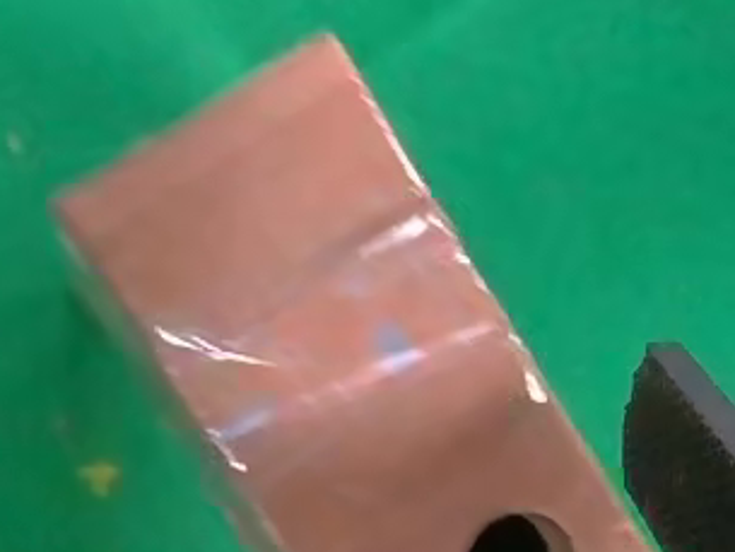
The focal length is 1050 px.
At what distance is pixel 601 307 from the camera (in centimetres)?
43.7

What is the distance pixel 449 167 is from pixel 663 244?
96 millimetres

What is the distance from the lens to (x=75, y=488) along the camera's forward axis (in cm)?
37.7

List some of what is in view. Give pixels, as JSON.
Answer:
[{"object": "box", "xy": [357, 389]}]

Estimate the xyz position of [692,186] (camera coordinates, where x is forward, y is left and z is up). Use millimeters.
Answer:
(449, -130, 36)

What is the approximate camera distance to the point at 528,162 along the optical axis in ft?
1.40

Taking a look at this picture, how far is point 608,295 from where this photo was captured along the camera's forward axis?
1.437 ft

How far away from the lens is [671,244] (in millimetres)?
446

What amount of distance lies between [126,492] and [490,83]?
21.1cm

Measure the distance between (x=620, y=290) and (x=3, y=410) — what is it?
24.7 cm

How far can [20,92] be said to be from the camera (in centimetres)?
36.7

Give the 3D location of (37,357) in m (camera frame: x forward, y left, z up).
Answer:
(0.371, 0.121, -0.030)

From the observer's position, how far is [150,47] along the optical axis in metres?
0.38

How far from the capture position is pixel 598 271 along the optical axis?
0.44m

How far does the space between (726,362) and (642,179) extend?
0.274 feet
